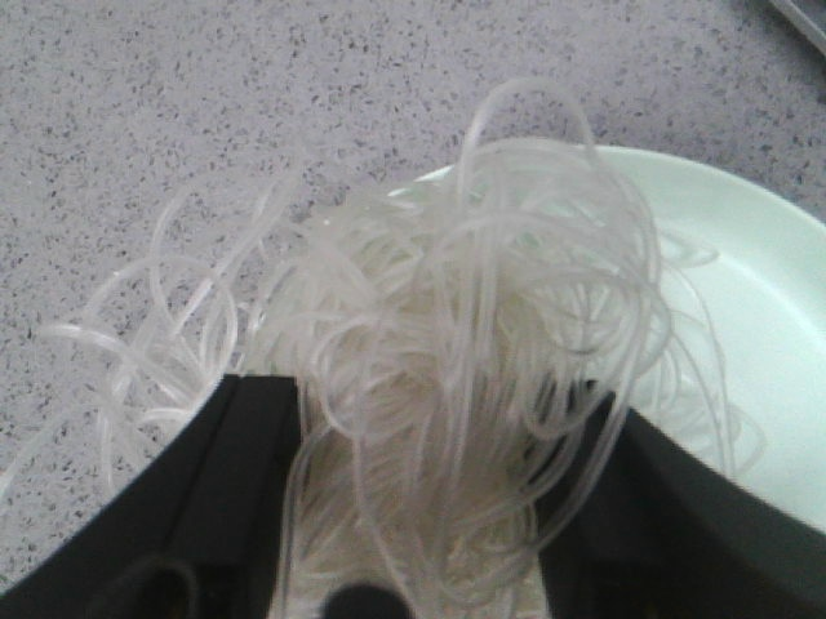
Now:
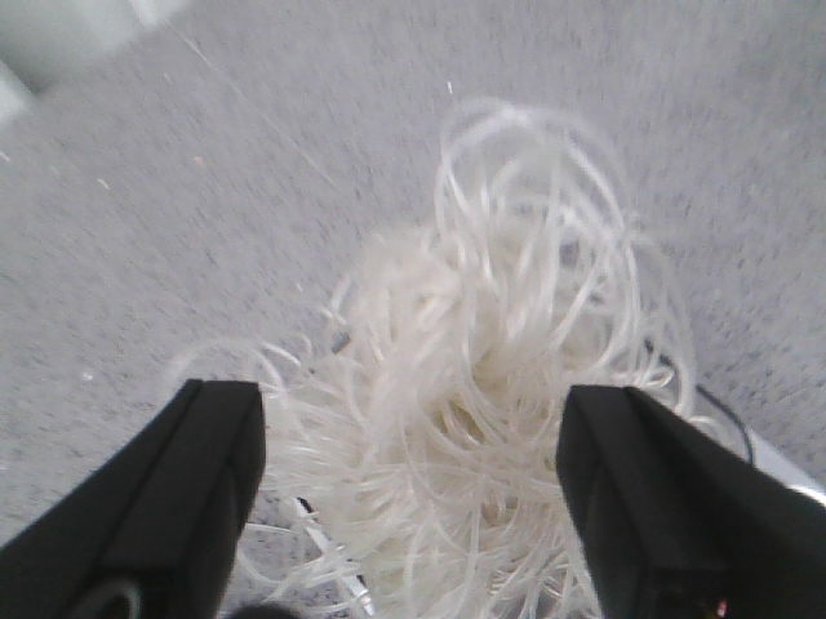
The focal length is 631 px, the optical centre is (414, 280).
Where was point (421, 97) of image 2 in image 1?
out of view
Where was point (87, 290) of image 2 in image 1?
out of view
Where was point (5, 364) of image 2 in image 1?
out of view
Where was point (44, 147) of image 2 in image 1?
out of view
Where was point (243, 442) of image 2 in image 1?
on the gripper
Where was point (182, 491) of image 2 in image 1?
on the gripper
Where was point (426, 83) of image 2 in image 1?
out of view
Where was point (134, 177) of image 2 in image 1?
out of view
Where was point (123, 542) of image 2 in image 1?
on the gripper
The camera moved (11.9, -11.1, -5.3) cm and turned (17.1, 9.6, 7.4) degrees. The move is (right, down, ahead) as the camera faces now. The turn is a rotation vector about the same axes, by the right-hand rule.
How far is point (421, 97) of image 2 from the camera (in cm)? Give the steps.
In image 1: out of view, so can't triangulate
Estimated depth: about 37.1 cm
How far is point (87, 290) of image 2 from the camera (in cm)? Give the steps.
In image 1: out of view, so can't triangulate
Estimated depth: about 33.2 cm
